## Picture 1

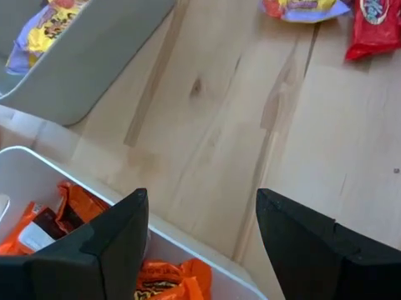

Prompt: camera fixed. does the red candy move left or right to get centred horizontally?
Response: left

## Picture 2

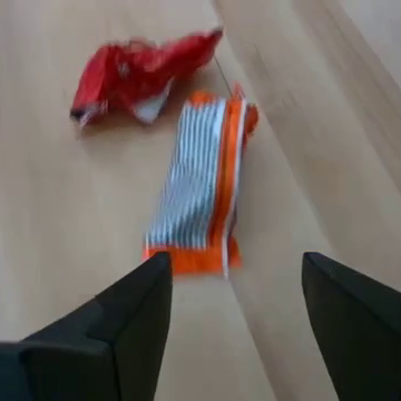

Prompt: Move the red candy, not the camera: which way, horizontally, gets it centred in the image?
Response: right

